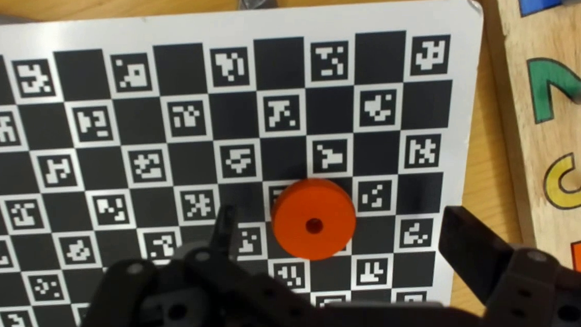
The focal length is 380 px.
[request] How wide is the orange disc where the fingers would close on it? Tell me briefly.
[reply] Maybe 3.6cm.
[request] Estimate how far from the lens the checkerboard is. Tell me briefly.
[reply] Roughly 16.1cm.
